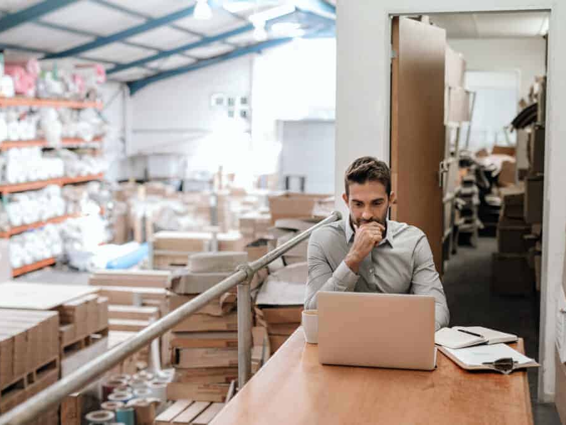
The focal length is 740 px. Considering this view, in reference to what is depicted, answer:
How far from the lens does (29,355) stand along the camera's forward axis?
13.7ft

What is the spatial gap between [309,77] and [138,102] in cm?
413

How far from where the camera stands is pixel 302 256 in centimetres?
482

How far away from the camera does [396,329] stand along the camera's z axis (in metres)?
2.06

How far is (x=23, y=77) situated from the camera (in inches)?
391

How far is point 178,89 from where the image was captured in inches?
687

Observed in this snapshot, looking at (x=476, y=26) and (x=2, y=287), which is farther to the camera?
(x=476, y=26)

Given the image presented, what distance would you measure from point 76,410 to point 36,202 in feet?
23.4

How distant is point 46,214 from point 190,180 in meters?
6.36

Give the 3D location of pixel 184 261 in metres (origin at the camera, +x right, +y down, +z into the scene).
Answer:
(-1.12, 0.55, 8.39)

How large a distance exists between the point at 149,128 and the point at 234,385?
562 inches

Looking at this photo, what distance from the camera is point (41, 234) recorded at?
10.4 metres

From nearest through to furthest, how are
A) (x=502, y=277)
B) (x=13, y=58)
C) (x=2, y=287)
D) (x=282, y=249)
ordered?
1. (x=282, y=249)
2. (x=2, y=287)
3. (x=502, y=277)
4. (x=13, y=58)

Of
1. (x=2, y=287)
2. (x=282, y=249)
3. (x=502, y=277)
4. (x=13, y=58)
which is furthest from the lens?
(x=13, y=58)

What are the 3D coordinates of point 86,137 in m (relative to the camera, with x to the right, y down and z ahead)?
(-3.07, -1.16, 11.55)

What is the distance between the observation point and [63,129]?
1108 cm

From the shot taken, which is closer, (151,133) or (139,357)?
(139,357)

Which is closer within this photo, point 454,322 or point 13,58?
point 454,322

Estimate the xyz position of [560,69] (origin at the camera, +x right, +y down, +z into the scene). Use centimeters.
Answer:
(148, -76, 399)

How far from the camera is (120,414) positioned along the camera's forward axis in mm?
4563

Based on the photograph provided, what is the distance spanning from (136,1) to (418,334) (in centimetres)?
1028

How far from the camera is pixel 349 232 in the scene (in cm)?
285

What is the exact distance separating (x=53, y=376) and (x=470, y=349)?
300 centimetres
